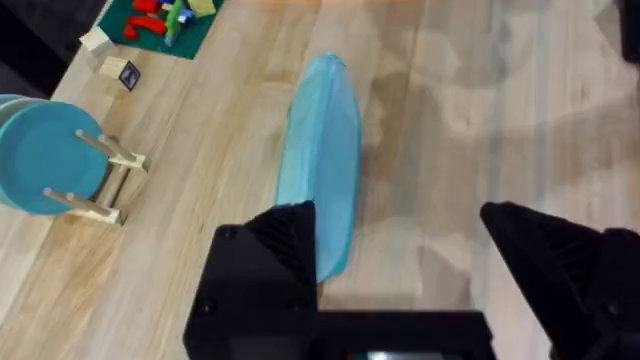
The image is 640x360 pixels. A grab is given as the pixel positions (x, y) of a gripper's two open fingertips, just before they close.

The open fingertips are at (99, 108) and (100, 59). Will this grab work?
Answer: No

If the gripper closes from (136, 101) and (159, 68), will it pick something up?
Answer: No

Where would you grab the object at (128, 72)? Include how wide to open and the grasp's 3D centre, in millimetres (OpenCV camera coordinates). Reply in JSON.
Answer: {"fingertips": [[108, 96], [138, 59]], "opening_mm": 63, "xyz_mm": [-250, -137, 471]}

